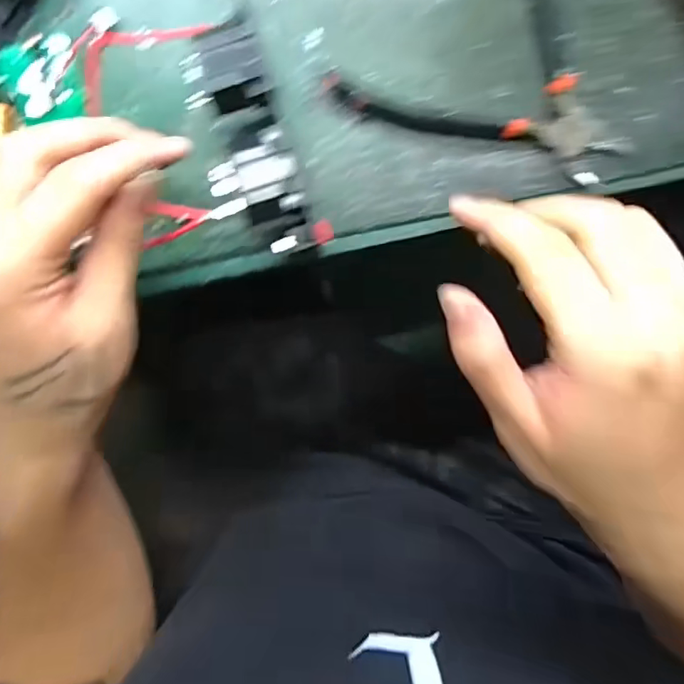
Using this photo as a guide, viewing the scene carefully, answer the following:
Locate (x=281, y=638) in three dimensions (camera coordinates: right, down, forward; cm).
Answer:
(-3.3, 13.9, 28.0)

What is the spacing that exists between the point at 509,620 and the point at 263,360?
0.882 ft

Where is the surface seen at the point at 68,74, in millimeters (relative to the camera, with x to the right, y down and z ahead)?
(-157, -154, 257)

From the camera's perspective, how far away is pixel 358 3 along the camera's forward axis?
0.869ft

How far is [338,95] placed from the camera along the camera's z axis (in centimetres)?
27.0

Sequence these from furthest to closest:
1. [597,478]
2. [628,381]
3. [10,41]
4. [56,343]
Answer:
[10,41] → [597,478] → [628,381] → [56,343]

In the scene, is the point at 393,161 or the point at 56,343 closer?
the point at 56,343

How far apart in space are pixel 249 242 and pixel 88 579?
0.191 m

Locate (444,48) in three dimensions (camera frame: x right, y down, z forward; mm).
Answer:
(54, -160, 271)

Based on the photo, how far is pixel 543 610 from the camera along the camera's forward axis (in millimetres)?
324

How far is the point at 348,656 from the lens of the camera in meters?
0.278

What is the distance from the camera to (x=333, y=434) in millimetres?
471

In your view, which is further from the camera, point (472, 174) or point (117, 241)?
point (472, 174)

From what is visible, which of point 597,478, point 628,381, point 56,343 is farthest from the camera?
point 597,478

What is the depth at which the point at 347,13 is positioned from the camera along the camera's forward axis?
26.5 cm

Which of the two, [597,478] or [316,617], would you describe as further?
[316,617]

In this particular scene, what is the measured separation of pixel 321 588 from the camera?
1.044 feet

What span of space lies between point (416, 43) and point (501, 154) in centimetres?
7.5

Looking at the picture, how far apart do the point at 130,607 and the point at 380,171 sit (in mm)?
280

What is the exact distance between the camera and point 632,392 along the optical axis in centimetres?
19.8

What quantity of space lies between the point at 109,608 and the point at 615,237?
30.1 centimetres

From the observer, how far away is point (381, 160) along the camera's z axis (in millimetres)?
279

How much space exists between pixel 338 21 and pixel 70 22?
15.7 centimetres
